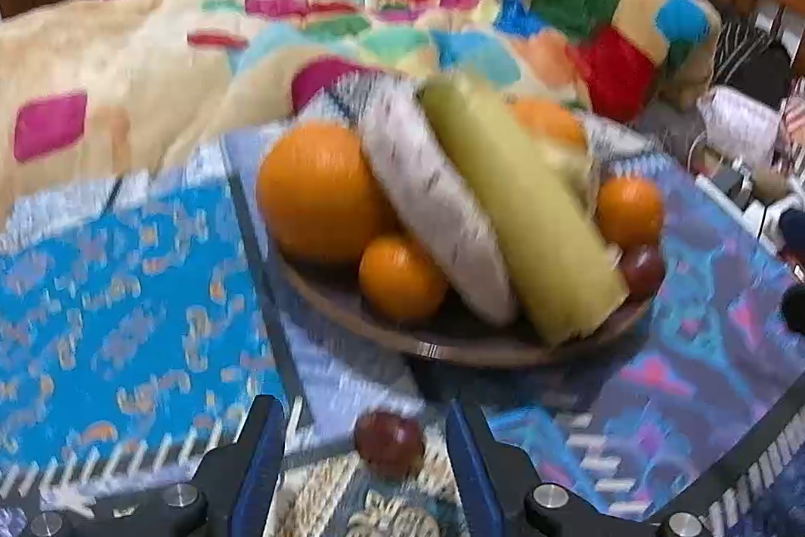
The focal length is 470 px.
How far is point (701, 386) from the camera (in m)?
0.163
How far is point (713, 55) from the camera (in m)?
0.543
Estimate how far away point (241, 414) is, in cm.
16.0
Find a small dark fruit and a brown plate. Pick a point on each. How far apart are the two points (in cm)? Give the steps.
Small dark fruit: pixel (388, 442), depth ≈ 13.7 cm
Brown plate: pixel (456, 336), depth ≈ 16.4 cm
Gap across the image ≈ 3.9 cm
Depth gap = 16.4 - 13.7 = 2.7 cm
Straight-line distance = √(gap across the image² + depth gap²) = √(3.9² + 2.7²) = 4.7 cm
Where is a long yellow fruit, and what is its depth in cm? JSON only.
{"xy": [565, 277], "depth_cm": 14.0}
